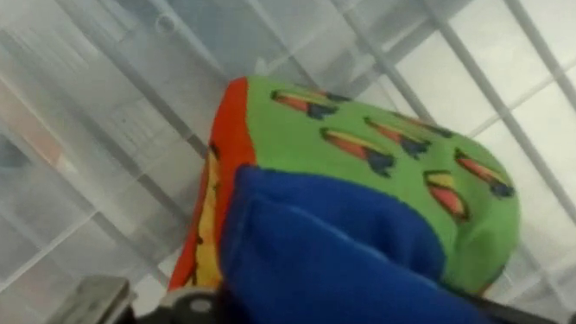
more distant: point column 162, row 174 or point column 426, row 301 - point column 162, row 174
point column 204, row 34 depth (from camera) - 18.7 cm
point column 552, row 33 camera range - 20.6 cm
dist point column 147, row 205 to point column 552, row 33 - 13.4 cm
